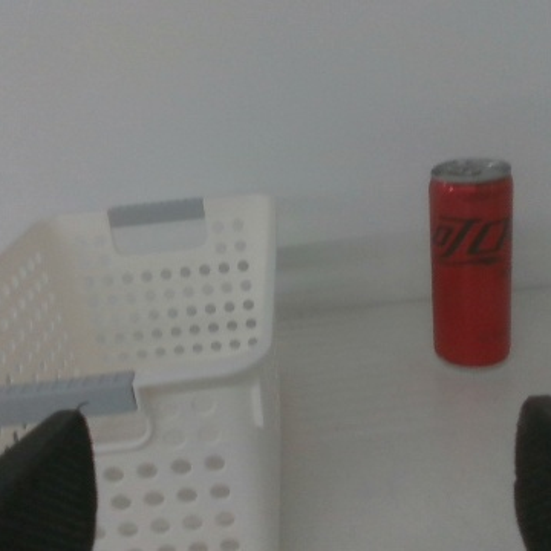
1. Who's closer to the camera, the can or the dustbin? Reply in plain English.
The can.
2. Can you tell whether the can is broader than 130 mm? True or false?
False.
